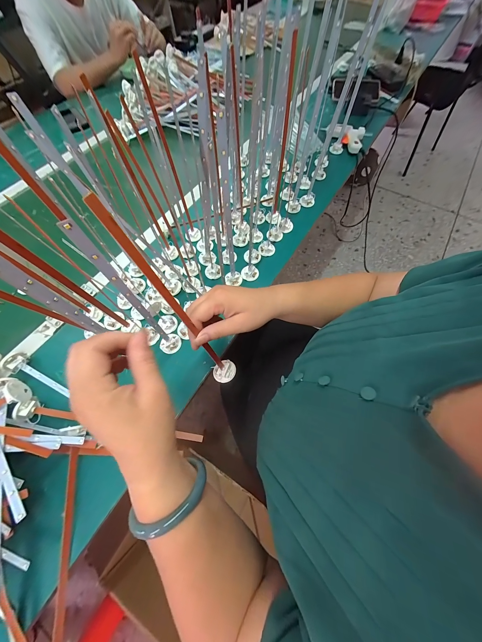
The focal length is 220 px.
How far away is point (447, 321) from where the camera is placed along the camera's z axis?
18.6 cm

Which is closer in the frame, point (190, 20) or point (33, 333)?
point (33, 333)

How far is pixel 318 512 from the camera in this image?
15.7 cm

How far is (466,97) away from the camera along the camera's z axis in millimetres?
1582

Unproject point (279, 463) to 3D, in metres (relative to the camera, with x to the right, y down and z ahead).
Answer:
(0.035, 0.131, 0.198)

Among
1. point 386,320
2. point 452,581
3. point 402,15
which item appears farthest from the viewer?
point 402,15

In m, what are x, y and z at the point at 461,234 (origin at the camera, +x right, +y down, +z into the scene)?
(1.376, -0.543, 1.344)

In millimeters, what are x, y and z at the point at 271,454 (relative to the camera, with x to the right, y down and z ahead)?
(29, 130, 209)

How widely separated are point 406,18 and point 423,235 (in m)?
0.972

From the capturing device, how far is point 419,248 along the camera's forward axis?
1.334m

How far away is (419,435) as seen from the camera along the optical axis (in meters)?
0.147

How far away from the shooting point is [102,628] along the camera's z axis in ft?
2.475

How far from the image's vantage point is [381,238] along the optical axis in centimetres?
140.7

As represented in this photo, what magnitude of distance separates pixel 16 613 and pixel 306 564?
1.316 feet

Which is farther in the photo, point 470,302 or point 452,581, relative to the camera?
point 470,302

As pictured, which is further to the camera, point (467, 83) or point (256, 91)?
point (467, 83)

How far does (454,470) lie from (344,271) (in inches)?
54.24

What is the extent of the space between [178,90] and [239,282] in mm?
676

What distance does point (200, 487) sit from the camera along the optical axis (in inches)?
7.94

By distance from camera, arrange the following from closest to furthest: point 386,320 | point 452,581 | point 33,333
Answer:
point 452,581 → point 386,320 → point 33,333

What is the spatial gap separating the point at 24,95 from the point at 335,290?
69.24 inches

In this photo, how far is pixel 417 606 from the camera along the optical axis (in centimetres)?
10.6

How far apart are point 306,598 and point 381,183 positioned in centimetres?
207.1
